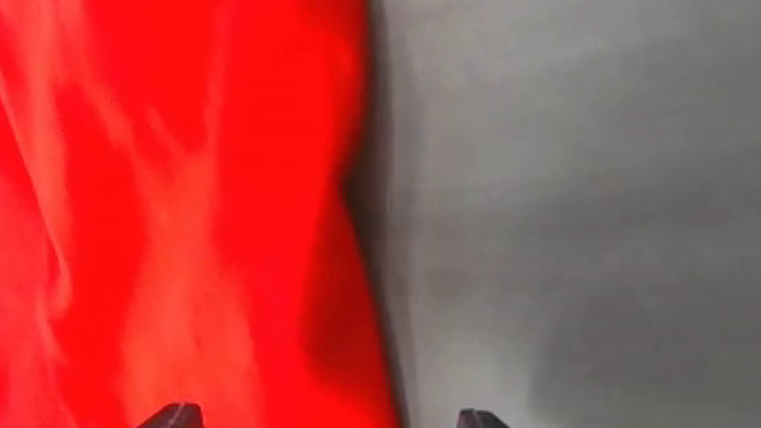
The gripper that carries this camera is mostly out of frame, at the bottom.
### Give the along-axis distance from the fingertip plane to the red shirt located at [184, 186]. Give it in millimeters.
Approximately 50 millimetres

### What left-right shift would put the TCP in line with the red shirt located at [184, 186]? Give it in millimeters.
Left 29 millimetres

